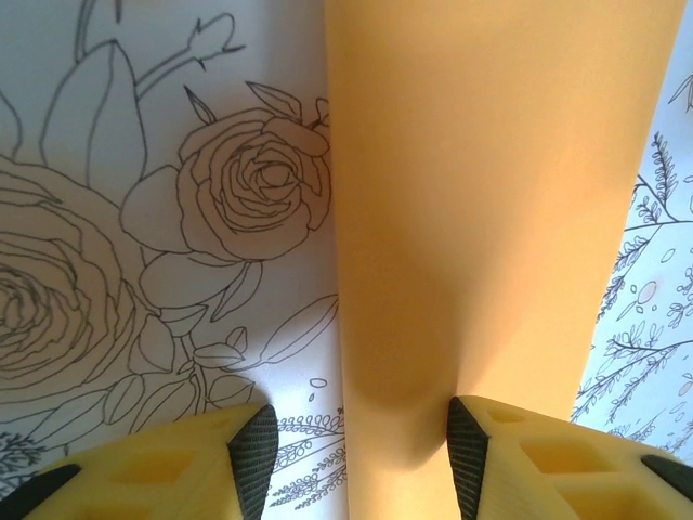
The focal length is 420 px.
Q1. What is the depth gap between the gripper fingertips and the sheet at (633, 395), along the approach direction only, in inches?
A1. 2.5 in

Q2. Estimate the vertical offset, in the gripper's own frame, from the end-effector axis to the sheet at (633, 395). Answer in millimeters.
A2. down by 54 mm

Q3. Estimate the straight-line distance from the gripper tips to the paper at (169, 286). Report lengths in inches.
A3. 2.0 in

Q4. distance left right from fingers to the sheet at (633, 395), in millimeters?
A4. right by 116 mm

